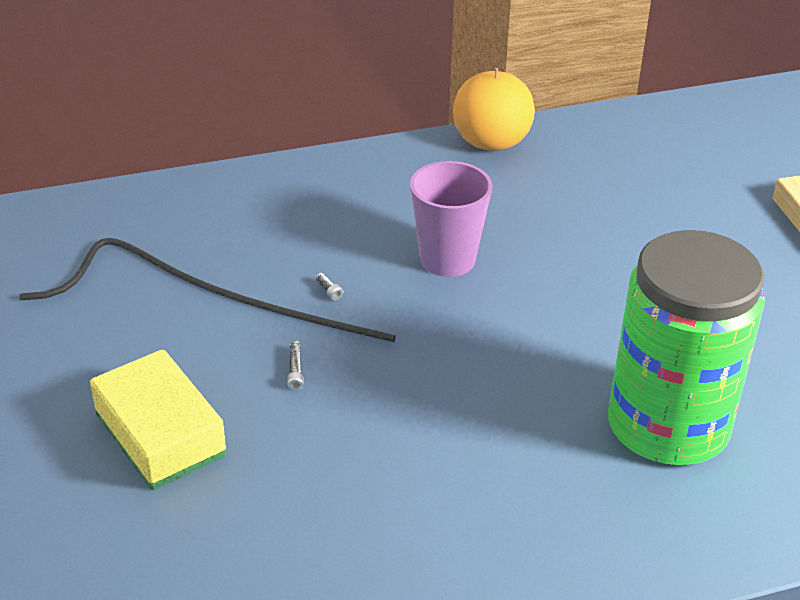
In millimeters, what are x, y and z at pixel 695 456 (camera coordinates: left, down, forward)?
(-208, 110, 911)

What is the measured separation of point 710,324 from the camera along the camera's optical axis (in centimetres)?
83.5

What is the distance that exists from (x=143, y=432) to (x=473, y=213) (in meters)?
0.319

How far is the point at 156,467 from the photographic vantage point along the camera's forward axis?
0.886 metres

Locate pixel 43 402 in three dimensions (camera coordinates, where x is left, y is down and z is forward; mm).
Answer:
(265, 76, 963)

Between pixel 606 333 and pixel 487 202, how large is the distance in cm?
14.2

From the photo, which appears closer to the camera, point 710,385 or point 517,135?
point 710,385

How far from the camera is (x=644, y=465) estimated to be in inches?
36.30

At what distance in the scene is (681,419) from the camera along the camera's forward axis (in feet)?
2.907

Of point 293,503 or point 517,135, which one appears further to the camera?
point 517,135

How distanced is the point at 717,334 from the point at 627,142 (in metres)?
0.442

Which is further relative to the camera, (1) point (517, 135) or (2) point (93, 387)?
(1) point (517, 135)

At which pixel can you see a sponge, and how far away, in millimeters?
[158,419], 900 millimeters

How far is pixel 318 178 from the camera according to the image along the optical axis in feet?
3.903

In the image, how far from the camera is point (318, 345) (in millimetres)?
1015

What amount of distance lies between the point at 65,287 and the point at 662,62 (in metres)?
2.444

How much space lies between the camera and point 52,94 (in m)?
3.087

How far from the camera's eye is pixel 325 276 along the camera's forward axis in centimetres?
106.7
